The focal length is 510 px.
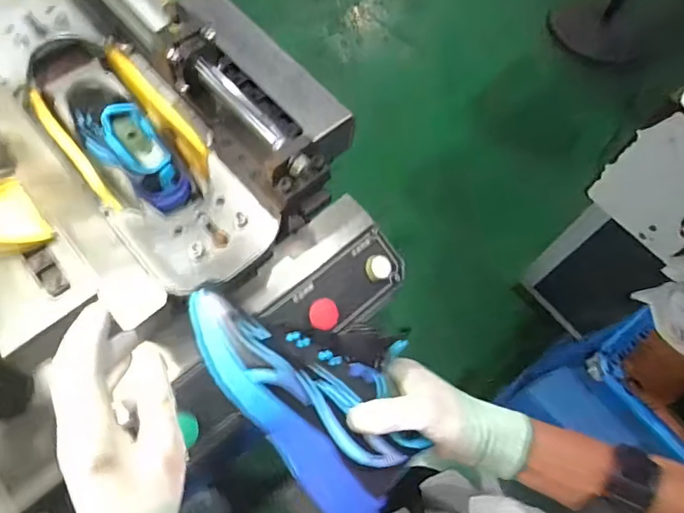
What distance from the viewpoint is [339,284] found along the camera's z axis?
748mm

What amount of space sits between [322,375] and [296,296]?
0.307 metres

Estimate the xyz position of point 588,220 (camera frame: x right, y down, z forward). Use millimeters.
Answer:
(567, -84, 1218)

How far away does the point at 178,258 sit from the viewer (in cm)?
60.7

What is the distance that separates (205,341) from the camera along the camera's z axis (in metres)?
0.395

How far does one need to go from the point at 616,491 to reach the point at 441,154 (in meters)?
1.162

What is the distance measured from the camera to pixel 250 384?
39.7cm

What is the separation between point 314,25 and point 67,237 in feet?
6.772

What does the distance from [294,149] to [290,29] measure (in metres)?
2.004

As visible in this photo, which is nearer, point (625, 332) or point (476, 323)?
point (625, 332)

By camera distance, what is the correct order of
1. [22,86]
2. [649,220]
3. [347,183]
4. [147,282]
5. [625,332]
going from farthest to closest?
[347,183] → [625,332] → [649,220] → [22,86] → [147,282]

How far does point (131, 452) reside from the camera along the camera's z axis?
314 millimetres

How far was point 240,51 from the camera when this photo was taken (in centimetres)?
80.4

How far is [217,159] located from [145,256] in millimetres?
160

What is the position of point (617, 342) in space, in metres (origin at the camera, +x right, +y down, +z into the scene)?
(0.513, 0.161, 0.991)

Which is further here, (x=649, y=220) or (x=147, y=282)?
(x=649, y=220)

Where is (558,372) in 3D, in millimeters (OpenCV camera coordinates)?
(575, 308, 1405)

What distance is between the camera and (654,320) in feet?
3.400

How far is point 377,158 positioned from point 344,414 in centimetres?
136.1

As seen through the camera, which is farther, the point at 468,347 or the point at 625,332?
the point at 468,347

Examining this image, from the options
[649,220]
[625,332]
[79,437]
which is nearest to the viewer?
[79,437]

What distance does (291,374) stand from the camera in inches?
16.05

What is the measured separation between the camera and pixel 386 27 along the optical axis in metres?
2.158
